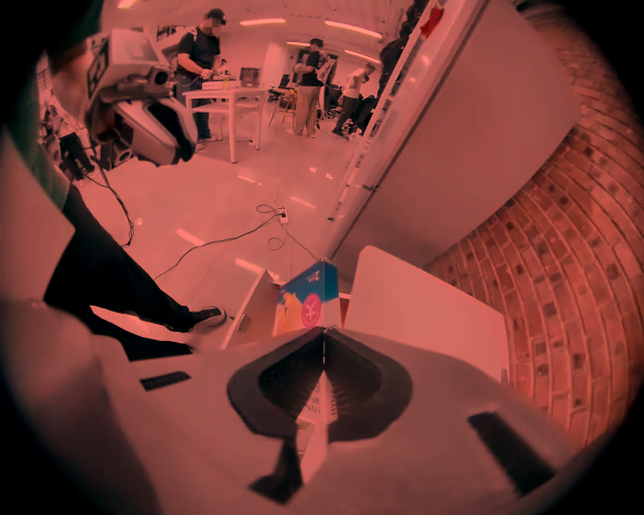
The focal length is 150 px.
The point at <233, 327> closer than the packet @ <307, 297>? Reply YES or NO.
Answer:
NO
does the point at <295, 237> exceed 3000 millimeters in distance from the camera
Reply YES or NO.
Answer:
NO
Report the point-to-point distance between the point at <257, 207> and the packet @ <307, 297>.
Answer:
1278 millimeters
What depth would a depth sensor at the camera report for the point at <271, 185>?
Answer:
1416 millimeters
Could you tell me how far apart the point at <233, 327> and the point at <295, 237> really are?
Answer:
920 millimeters
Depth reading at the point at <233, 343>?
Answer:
289 millimeters
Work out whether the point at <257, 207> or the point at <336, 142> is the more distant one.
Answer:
the point at <336, 142>
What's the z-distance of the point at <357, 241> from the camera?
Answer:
779 millimeters
